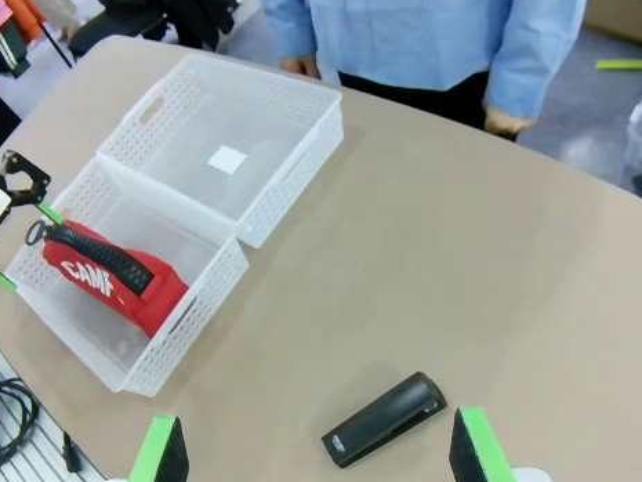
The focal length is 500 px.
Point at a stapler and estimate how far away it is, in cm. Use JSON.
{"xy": [384, 419], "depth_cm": 42.5}
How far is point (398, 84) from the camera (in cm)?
70.9
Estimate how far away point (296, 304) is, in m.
0.553
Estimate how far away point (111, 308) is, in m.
0.618
